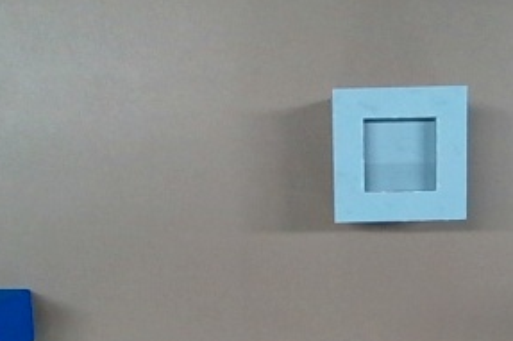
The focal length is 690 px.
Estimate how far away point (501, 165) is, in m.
0.55
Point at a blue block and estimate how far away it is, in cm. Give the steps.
Pixel: (399, 136)
Endpoints: (333, 154), (465, 154)
Apparent size = 465 − 333 = 132 px
Physical size ≈ 9.0 cm
Distance from the camera = focal length × physical size ÷ apparent size = 690 × 9.0 ÷ 132 = 47.0 cm
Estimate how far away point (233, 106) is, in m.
0.54
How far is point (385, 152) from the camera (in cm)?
47.8
